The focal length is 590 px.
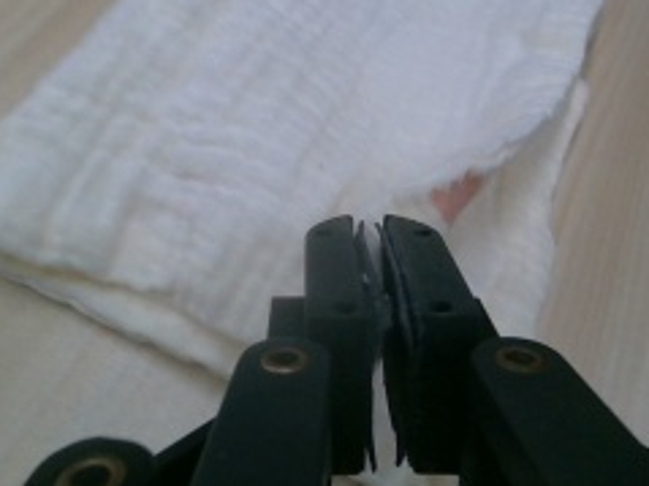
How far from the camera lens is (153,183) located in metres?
0.153

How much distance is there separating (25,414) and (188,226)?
0.056m

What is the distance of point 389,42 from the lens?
0.637 ft

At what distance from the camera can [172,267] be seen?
0.470 feet

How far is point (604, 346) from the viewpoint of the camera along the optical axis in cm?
15.3

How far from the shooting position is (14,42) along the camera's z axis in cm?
16.8

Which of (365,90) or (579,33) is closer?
(365,90)

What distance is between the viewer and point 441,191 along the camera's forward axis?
0.539 ft

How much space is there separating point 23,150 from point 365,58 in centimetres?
10.5

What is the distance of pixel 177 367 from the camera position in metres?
0.133

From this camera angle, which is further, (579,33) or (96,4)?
(579,33)

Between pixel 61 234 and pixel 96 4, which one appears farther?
pixel 96 4

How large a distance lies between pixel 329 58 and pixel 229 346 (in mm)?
99

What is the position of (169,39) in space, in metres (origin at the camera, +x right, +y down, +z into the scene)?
(-0.048, -0.063, 0.179)

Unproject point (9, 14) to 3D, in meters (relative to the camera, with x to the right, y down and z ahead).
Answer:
(-0.095, -0.069, 0.173)

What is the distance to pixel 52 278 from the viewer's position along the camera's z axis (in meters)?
0.137

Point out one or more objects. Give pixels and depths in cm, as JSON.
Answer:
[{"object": "cloth", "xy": [308, 66], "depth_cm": 18.3}]

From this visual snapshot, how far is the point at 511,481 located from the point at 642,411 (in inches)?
4.15
